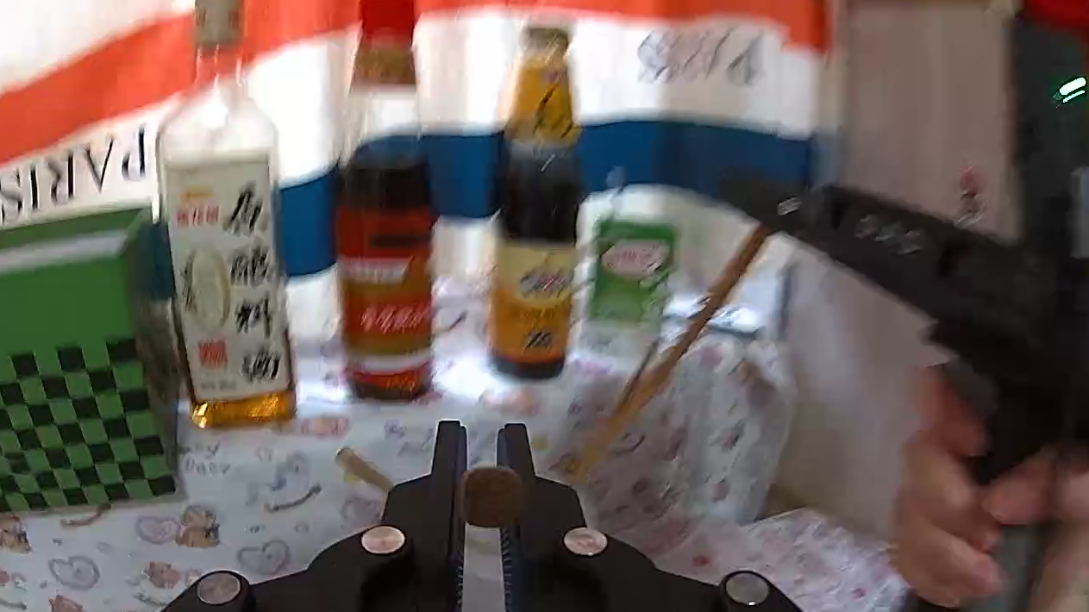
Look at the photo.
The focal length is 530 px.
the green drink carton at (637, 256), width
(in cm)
Around 5.9 cm.
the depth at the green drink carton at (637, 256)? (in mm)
Around 389 mm.
